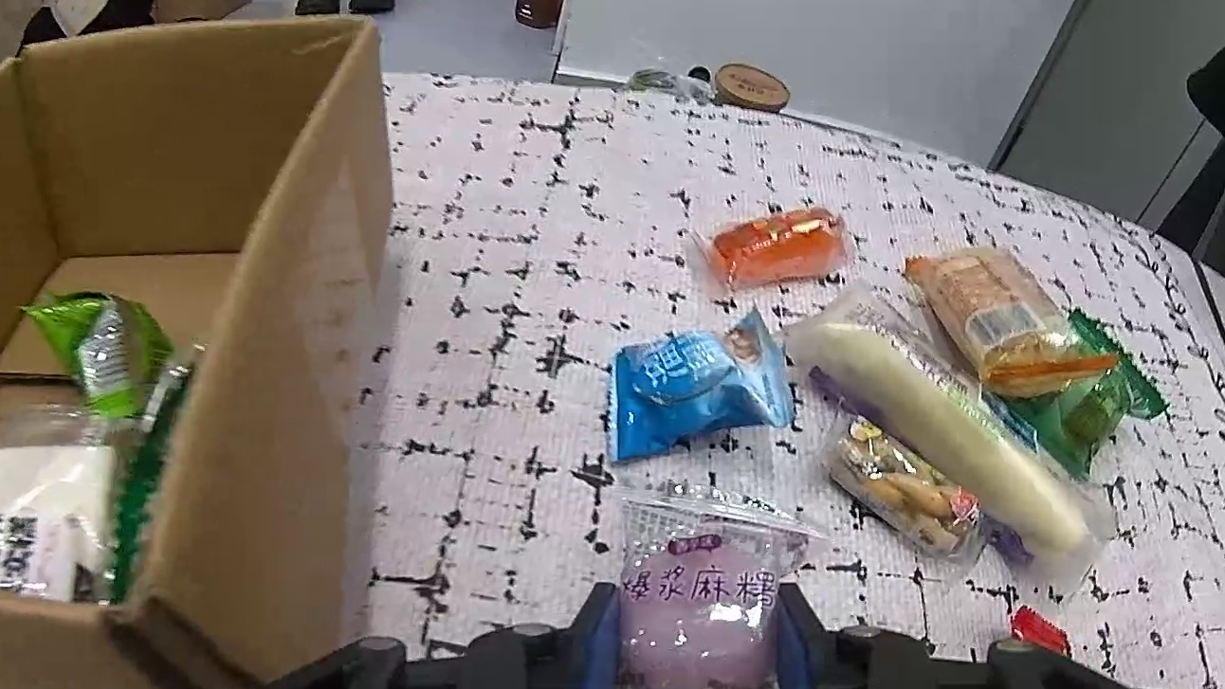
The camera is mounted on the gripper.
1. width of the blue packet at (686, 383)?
~3.1 cm
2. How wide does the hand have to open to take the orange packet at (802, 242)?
~2.6 cm
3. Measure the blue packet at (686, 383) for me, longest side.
~5.4 cm
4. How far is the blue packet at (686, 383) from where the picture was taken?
~20.7 cm
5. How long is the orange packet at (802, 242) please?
~5.7 cm
